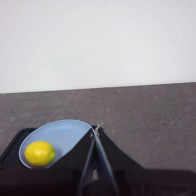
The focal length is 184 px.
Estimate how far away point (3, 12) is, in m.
0.711
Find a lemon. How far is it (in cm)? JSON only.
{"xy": [39, 153], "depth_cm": 41.5}
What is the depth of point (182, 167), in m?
0.408
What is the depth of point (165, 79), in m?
0.777
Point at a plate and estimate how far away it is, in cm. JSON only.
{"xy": [63, 132], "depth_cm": 54.3}
